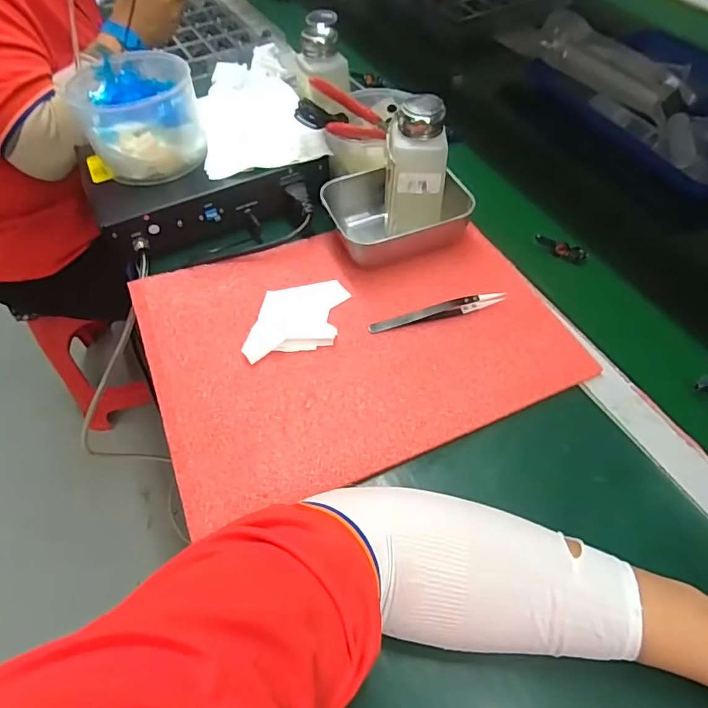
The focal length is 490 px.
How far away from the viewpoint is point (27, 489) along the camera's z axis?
3.653ft

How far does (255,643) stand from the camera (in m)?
0.179

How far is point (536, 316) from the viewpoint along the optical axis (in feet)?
1.467

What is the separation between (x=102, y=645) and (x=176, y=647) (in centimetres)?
2.3

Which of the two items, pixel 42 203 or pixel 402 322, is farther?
pixel 42 203

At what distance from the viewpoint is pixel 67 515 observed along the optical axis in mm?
1121

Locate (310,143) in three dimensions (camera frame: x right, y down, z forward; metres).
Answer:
(-0.044, -0.213, 0.500)

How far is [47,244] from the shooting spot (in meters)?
0.743

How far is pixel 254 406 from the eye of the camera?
15.80 inches

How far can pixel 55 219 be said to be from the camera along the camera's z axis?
2.343 ft

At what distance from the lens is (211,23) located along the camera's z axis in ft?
2.656

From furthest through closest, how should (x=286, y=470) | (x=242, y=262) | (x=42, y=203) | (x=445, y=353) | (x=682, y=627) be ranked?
(x=42, y=203) > (x=242, y=262) > (x=445, y=353) > (x=286, y=470) > (x=682, y=627)

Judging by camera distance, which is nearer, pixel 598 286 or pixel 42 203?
pixel 598 286

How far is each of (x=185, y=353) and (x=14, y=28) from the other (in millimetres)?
459

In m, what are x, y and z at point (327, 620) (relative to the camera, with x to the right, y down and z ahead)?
(-0.012, 0.114, 0.211)

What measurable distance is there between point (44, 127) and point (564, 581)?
27.09 inches

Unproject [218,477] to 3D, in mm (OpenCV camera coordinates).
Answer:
(-101, 92, 367)

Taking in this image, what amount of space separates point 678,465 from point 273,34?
810 mm

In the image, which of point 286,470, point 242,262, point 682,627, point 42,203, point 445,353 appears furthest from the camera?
point 42,203

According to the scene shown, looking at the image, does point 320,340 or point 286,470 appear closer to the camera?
point 286,470

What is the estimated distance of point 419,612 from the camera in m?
0.272

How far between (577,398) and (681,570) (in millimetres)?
136
